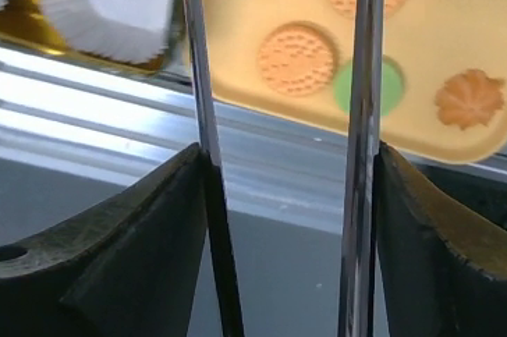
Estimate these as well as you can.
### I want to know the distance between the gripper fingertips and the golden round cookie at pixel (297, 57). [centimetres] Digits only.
19.6

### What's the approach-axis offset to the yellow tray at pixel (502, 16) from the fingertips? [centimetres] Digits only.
17.0

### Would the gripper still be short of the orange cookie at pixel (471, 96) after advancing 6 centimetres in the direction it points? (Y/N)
Y

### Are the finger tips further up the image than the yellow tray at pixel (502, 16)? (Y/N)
N

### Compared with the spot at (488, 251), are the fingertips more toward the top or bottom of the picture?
top

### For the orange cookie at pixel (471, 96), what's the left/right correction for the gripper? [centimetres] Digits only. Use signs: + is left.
-10.8

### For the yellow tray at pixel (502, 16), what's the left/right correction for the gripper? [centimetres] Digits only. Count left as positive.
-12.2

